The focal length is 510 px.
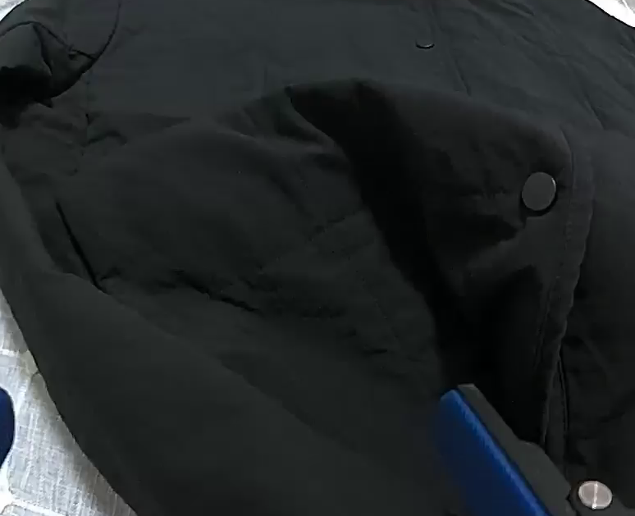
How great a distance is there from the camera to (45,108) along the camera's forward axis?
0.300 m

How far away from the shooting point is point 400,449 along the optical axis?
0.176m

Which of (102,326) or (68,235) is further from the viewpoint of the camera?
(68,235)

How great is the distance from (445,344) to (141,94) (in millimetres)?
251

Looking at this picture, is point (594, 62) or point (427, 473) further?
point (594, 62)

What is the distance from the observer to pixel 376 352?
0.200 m

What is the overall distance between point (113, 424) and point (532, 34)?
489mm

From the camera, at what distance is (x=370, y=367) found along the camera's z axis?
0.197 m

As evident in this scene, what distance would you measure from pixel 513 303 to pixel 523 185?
39 mm

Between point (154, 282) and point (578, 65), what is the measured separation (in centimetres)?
42.3

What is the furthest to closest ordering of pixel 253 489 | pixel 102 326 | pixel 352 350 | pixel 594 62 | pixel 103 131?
pixel 594 62
pixel 103 131
pixel 352 350
pixel 102 326
pixel 253 489

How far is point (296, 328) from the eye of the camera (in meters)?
0.205

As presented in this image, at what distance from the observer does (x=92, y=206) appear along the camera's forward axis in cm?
22.0

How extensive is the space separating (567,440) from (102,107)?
321mm

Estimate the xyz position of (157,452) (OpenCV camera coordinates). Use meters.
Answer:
(-0.042, 0.054, 0.127)

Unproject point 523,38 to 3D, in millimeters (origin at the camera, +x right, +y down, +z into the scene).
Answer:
(206, -206, 426)

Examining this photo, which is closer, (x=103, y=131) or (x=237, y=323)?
(x=237, y=323)

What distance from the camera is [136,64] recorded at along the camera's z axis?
337 millimetres

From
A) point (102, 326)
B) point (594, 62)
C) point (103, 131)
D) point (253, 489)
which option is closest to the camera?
point (253, 489)

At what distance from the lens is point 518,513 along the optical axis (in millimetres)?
77

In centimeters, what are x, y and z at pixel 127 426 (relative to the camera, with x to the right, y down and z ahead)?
(-5.3, 4.9, 13.3)

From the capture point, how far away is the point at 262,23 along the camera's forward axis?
382mm

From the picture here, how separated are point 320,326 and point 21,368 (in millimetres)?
137
